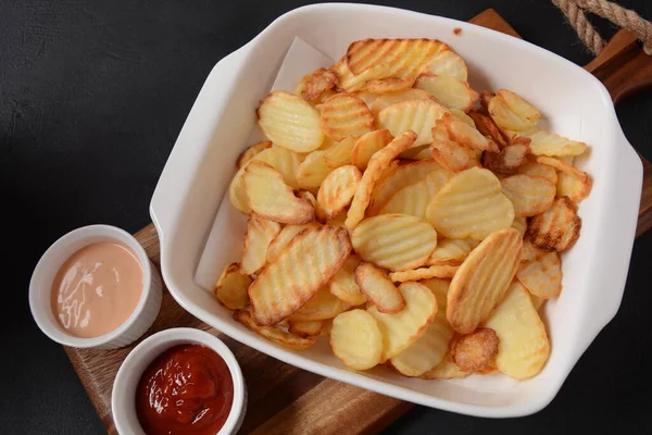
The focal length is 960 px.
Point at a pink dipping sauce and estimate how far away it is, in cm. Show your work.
Location: (97, 289)
Edges: (64, 328), (128, 249)
Size in pixels = sqrt((128 - 64)^2 + (328 - 249)^2) = 102 px
Actual size ≈ 5.7 cm
Distance from the camera = focal length * actual size / size in pixels = 960 * 5.7 / 102 = 53.6 cm
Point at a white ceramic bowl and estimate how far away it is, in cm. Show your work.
Location: (60, 258)
Edges: (33, 273), (160, 306)
Size in pixels = sqrt((160 - 33)^2 + (306 - 273)^2) = 131 px
Actual size ≈ 7.2 cm
Distance from the camera = focal length * actual size / size in pixels = 960 * 7.2 / 131 = 52.8 cm
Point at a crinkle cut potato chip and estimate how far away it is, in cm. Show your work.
Location: (483, 280)
Edges: (453, 328), (513, 230)
Size in pixels = sqrt((513 - 453)^2 + (328 - 230)^2) = 115 px
Actual size ≈ 5.7 cm
Distance from the camera = focal length * actual size / size in pixels = 960 * 5.7 / 115 = 47.6 cm
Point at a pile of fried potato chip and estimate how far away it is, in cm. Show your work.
Location: (404, 215)
Edges: (238, 173), (558, 258)
Size in pixels = sqrt((558 - 238)^2 + (258 - 173)^2) = 331 px
Actual size ≈ 16.8 cm
Distance from the camera = focal length * actual size / size in pixels = 960 * 16.8 / 331 = 48.7 cm
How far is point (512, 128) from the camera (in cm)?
52.3
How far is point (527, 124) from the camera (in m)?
0.52
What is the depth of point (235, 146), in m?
0.53
